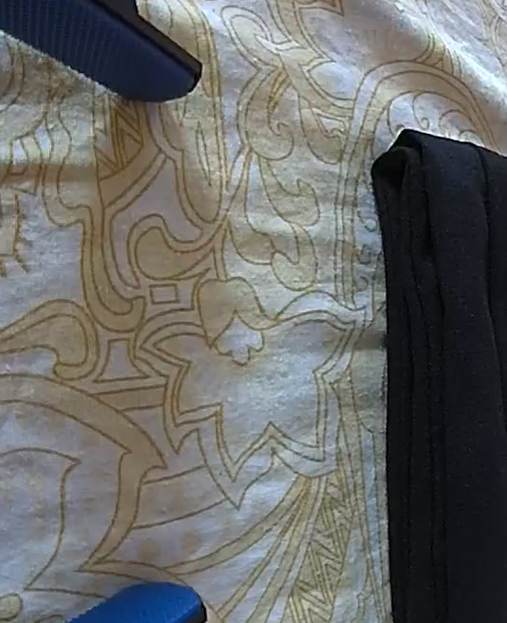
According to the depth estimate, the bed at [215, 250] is 13 cm from the camera.
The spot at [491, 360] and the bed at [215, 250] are 7 cm apart.
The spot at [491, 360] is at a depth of 14 cm.
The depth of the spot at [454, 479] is 14 cm.
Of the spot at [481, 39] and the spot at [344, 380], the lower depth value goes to the spot at [344, 380].
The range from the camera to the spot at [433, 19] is 18 cm.
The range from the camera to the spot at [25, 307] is 11 cm.
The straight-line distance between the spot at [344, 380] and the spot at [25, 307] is 8 cm.
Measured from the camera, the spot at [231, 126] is 13 cm away.
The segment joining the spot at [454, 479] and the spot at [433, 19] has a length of 15 cm.
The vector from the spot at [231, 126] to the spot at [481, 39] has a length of 13 cm.
